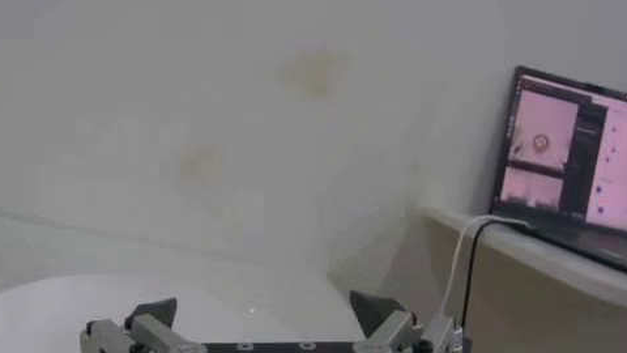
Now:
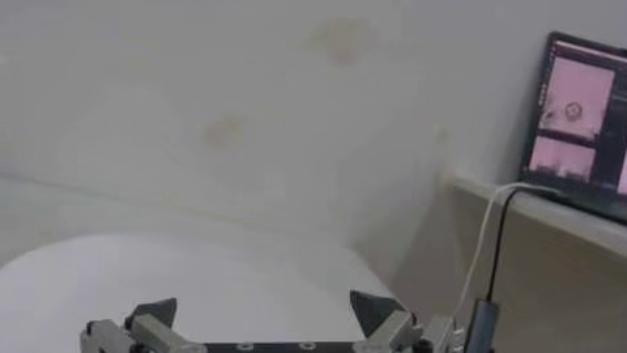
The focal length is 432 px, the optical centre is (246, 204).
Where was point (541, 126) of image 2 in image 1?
[510, 157]
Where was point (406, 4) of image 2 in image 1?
[377, 39]
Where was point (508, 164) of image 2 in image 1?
[480, 194]
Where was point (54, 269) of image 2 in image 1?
[12, 314]
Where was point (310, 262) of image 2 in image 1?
[282, 295]
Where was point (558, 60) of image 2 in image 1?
[525, 93]
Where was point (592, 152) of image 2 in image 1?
[560, 182]
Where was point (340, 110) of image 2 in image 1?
[313, 141]
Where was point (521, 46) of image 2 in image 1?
[489, 79]
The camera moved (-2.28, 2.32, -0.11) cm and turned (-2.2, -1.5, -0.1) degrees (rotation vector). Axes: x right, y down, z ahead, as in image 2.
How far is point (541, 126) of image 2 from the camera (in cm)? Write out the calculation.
In image 1: (510, 157)
Lens distortion: small
Without the rotation = (510, 157) rotated by (2.2, 1.5, 0.1) degrees = (527, 140)
Shift in x = 527 − 541 = -14 px
Pixels from centre = 527 − 246 = 281 px
Depth = (focal length × move right − pixels from centre × move ahead) / shift = (432 × (-2.28) − 281 × (-0.11)) / (-14) = (-984.96 − (-30.91)) / (-14) = -954.05 / (-14) = 68.1 cm
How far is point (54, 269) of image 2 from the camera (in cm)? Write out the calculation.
In image 1: (12, 314)
Lens distortion: small
Without the rotation = (12, 314) rotated by (2.2, 1.5, 0.1) degrees = (28, 295)
Shift in x = 28 − 54 = -26 px
Pixels from centre = 28 − 246 = -218 px
Depth = (focal length × move right − pixels from centre × move ahead) / shift = (432 × (-2.28) − (-218) × (-0.11)) / (-26) = (-984.96 − 23.98) / (-26) = -1008.94 / (-26) = 38.8 cm
